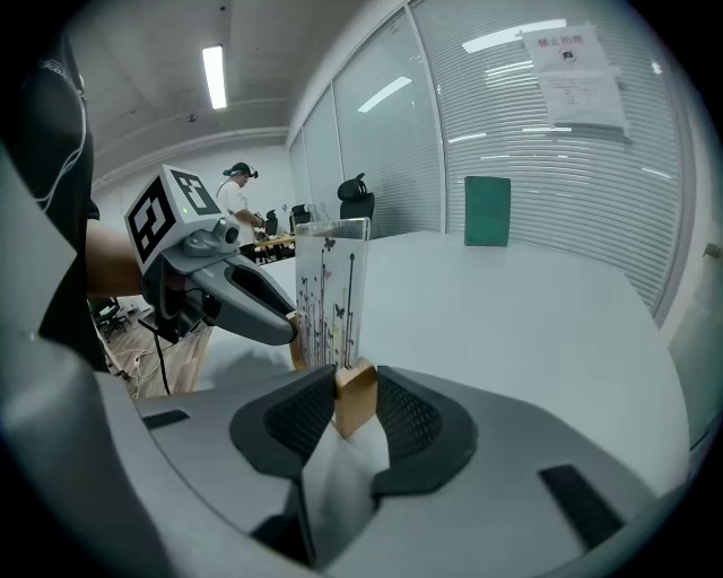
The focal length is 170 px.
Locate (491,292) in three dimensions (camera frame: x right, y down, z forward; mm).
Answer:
(246, 15, 268)

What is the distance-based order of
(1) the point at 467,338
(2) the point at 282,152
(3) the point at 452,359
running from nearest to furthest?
(3) the point at 452,359 < (1) the point at 467,338 < (2) the point at 282,152

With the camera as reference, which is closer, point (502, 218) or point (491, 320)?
point (491, 320)

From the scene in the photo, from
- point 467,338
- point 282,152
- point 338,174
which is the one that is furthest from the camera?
point 282,152

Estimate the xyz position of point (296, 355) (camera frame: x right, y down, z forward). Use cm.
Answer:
(-6.0, 6.8, 15.3)

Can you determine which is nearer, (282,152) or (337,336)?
(337,336)

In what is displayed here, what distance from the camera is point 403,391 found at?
0.080m

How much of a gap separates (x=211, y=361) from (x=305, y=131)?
3042mm

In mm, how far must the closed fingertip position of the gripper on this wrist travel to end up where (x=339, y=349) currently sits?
13

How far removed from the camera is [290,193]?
3188 mm

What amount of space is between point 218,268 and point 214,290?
0.108 ft

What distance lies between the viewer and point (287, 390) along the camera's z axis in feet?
0.245

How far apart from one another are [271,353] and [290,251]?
2.349m

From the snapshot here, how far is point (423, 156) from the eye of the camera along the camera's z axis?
0.820 meters

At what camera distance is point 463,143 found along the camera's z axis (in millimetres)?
608

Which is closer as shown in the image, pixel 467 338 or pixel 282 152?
pixel 467 338

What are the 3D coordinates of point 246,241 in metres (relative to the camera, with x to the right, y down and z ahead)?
(-1.052, -0.414, 1.412)

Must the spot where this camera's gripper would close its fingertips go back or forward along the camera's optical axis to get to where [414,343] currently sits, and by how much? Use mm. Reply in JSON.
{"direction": "forward", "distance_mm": 90}

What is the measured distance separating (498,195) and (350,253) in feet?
2.264

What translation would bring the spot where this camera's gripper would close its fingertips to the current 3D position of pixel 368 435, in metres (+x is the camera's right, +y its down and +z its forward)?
(0.015, 0.064, 0.000)

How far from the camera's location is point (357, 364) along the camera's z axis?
0.109m

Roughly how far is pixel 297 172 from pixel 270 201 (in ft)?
2.816

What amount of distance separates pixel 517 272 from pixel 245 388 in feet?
1.675

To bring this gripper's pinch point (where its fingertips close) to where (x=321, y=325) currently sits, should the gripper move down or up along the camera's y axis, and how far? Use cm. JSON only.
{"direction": "up", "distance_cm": 2.2}

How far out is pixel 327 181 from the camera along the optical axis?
1.886 m

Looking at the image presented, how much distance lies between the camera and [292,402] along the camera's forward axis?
69mm

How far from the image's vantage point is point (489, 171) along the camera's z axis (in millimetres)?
568
